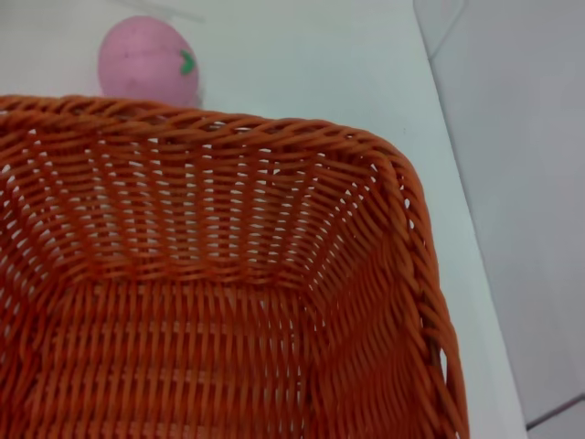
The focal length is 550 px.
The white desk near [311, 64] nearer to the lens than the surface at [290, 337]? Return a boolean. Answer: False
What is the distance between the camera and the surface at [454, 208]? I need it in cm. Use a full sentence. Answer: Seen from the camera, the surface at [454, 208] lies at a depth of 46cm.
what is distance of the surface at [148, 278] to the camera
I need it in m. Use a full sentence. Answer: The range from the camera to the surface at [148, 278] is 0.34m.
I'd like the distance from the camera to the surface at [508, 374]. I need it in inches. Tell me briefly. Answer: The surface at [508, 374] appears at a camera distance of 15in.
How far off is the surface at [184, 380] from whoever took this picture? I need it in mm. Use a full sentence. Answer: The distance between the lens and the surface at [184, 380] is 305mm.
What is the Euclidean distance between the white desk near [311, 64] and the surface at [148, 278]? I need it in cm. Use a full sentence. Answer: A straight line from the white desk near [311, 64] to the surface at [148, 278] would be 29cm long.
